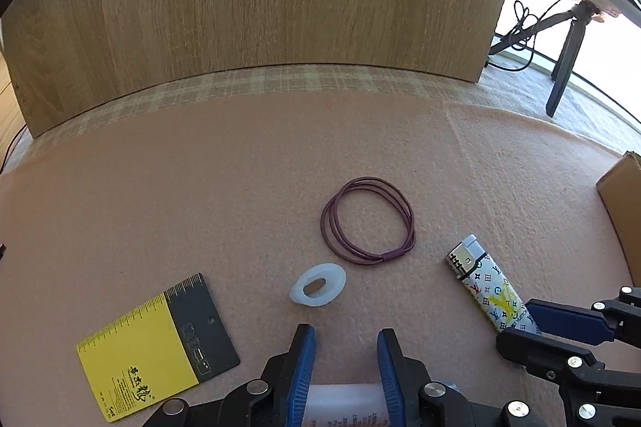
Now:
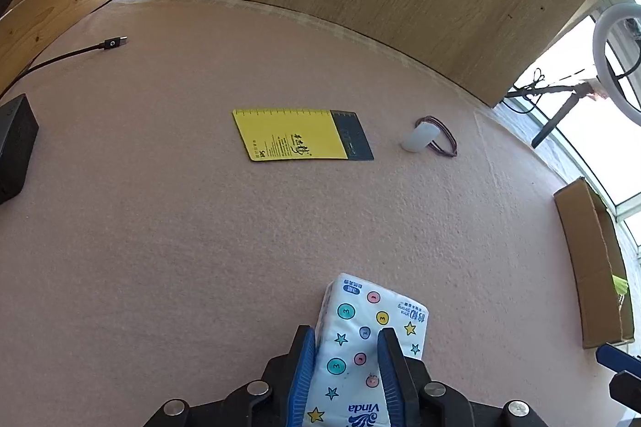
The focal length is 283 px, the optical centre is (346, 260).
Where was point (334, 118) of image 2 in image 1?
[171, 307]
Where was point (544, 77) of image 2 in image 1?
[530, 10]
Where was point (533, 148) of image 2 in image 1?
[549, 119]
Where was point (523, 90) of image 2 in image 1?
[509, 37]
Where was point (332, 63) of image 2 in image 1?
[178, 168]
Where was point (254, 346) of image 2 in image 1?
out of view
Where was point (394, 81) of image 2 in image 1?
[285, 135]
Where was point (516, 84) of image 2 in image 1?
[499, 31]
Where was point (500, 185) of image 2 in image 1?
[513, 246]
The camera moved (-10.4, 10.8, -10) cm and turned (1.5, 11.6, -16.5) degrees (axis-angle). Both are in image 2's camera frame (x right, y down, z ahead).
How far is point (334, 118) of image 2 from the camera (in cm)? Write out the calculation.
Same point in image 1: (171, 307)
Lens distortion: too large to triangulate
Depth by eye: about 20.0 cm
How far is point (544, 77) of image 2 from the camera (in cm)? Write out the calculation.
Same point in image 1: (530, 10)
Lens distortion: too large to triangulate
Depth by eye: about 36.5 cm
